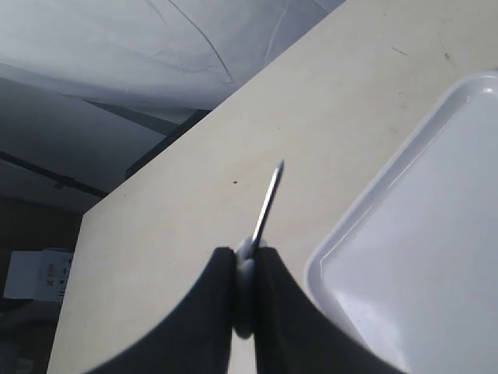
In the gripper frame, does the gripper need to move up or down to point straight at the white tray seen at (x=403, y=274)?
down

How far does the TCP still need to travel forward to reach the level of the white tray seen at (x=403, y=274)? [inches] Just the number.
6.9

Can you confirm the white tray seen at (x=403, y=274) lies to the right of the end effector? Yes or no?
yes

